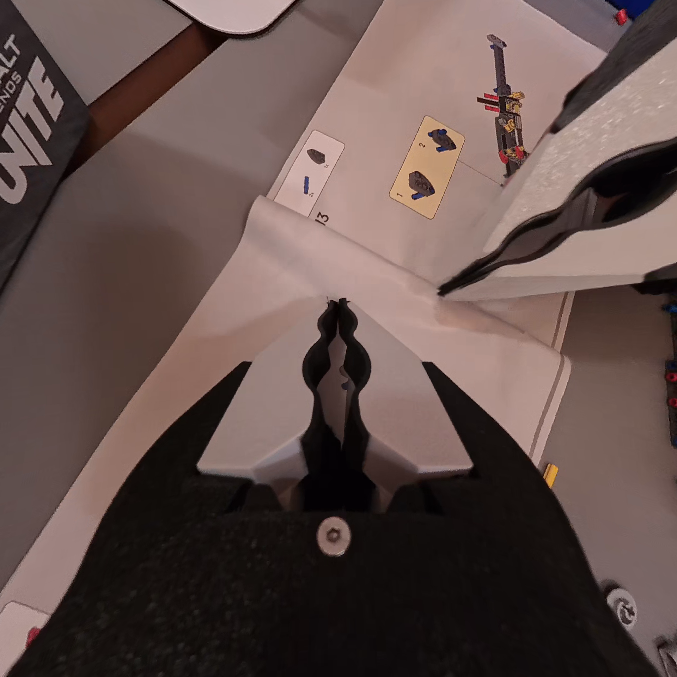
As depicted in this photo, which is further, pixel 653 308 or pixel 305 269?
pixel 653 308

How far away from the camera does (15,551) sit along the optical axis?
10.9 centimetres

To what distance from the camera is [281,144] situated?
164 mm

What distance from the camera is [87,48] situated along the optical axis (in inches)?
6.03

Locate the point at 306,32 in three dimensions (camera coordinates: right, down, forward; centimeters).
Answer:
(-2.0, -19.8, 18.3)

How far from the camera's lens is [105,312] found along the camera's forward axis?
131 millimetres

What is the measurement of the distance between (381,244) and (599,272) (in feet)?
0.314

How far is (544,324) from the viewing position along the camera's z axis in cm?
17.4

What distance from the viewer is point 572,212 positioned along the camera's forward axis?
0.633 ft

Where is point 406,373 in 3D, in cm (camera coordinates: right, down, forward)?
(2.2, 1.1, 9.2)

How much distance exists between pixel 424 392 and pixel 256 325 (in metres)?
0.086

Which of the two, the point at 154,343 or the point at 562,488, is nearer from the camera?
the point at 154,343

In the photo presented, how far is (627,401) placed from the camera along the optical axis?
0.580 ft

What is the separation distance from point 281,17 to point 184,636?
0.936ft

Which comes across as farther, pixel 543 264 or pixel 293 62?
pixel 293 62

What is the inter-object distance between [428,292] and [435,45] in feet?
0.612

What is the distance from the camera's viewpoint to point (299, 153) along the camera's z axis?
0.161 metres

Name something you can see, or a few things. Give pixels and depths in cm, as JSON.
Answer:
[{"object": "open white instruction booklet", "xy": [384, 110], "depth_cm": 17.9}]
